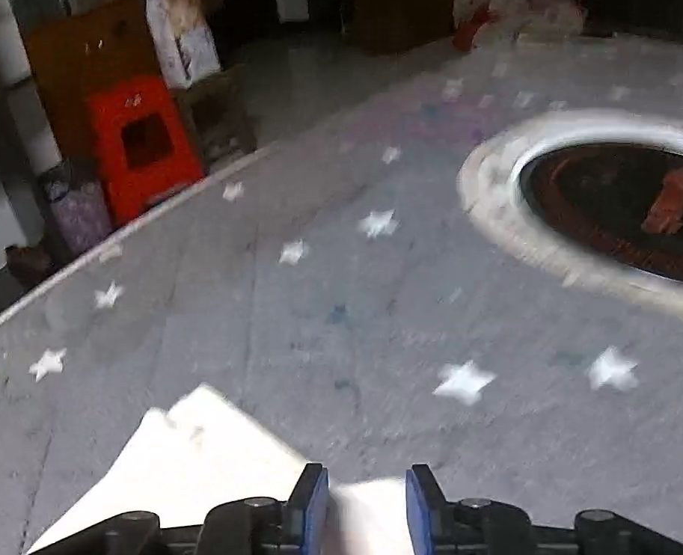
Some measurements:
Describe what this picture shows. A gripper is held over a grey surface decorated with stars, with pale cloth or paper near its jaws, a round dark area with a pale rim to the right, and a red stool in the background.
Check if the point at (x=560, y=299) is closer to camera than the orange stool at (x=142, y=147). Yes
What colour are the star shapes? White
